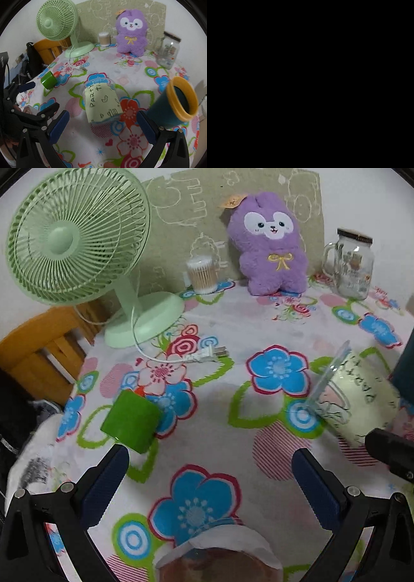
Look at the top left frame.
Looking at this photo, what's the depth of the flowered tablecloth at pixel (82, 140)? No need to be exact. 14 cm
camera to the surface at (125, 105) distance pls
No need to be exact. 18 cm
Tell which is farther away: the surface at (132, 57) or the surface at (131, 131). The surface at (132, 57)
How far apart are the surface at (131, 131) and the flowered tablecloth at pixel (82, 140) in real space, point to point? No need to be exact. 10 cm
how far the surface at (71, 61) from the surface at (142, 60)
No need to be exact. 31 cm
How far is the surface at (71, 61) from me, looking through this camera? No need to be exact. 33 cm
Could you estimate how far the surface at (142, 60) is from the camera? No need to be exact. 28 cm
